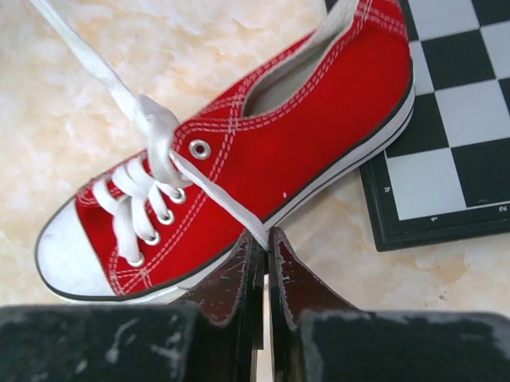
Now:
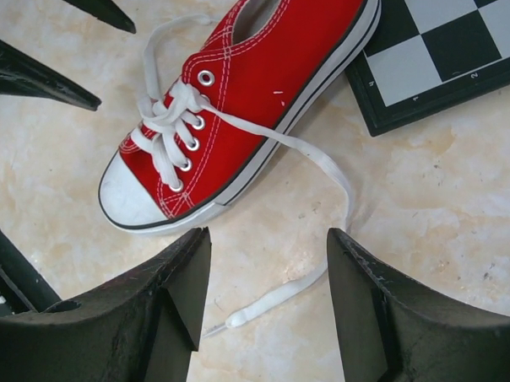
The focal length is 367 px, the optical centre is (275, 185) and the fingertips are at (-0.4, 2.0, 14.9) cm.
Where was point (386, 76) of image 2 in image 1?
[405, 185]
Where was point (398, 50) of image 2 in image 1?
[423, 158]
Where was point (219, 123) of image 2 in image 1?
[203, 202]
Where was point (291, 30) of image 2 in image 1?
[313, 116]
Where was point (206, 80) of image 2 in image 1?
[199, 152]
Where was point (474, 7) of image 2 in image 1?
out of view
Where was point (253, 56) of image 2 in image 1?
[262, 136]
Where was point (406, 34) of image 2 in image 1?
[435, 143]
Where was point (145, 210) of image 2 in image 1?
[90, 280]
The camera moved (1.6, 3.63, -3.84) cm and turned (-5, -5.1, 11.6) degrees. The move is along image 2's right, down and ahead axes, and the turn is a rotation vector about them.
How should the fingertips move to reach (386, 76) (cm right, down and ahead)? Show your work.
Same point in image 1: (405, 185)
Lens distortion: small
Corrected for the turn = (405, 185) rotated by (5, 5.1, -11.6) degrees = (438, 122)
Disparity in x = 438 - 386 = 52 px
Pixels from centre = 438 - 275 = 163 px
Depth = (focal length * move right - pixels from centre * move ahead) / disparity = (367 * 1.6 - 163 * (-3.84)) / 52 = (587.2 - (-625.92)) / 52 = 1213.12 / 52 = 23.3 cm
Right of the camera = (x - centre x) * depth / focal length = (386 - 275) * 23.3 / 367 = 7.0 cm
Down from the camera = (y - centre y) * depth / focal length = (76 - 185) * 23.3 / 367 = -6.9 cm
Offset = (right, down, depth) - fingertips = (7.0, -6.9, 23.3) - (-0.4, 2.0, 14.9) = (7.4, -8.9, 8.4) cm
Would closing now pinch that exact spot? no
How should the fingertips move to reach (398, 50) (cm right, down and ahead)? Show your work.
Same point in image 1: (423, 158)
Lens distortion: small
Corrected for the turn = (423, 158) rotated by (5, 5.1, -11.6) degrees = (452, 90)
Disparity in x = 452 - 398 = 54 px
Pixels from centre = 452 - 275 = 177 px
Depth = (focal length * move right - pixels from centre * move ahead) / disparity = (367 * 1.6 - 177 * (-3.84)) / 54 = (587.2 - (-679.68)) / 54 = 1266.88 / 54 = 23.5 cm
Right of the camera: about 8.0 cm
Down from the camera: about -8.8 cm
Offset = (right, down, depth) - fingertips = (8.0, -8.8, 23.5) - (-0.4, 2.0, 14.9) = (8.4, -10.8, 8.6) cm
Would closing now pinch that exact spot? no
